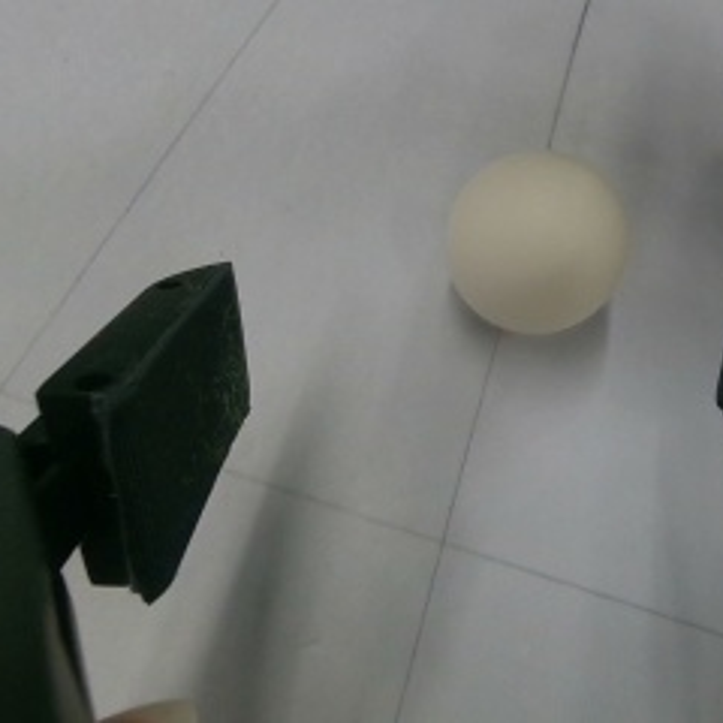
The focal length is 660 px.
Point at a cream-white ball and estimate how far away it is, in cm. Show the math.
Location: (537, 242)
Edges: (521, 334), (551, 155)
Size in pixels = √((551 - 521)² + (334 - 155)²) = 181 px
Physical size ≈ 3.8 cm
Depth = focal length × physical size / size in pixels = 660 × 3.8 / 181 = 13.9 cm
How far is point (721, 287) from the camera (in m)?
0.181
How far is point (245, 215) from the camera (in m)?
0.160
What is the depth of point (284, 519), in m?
0.126
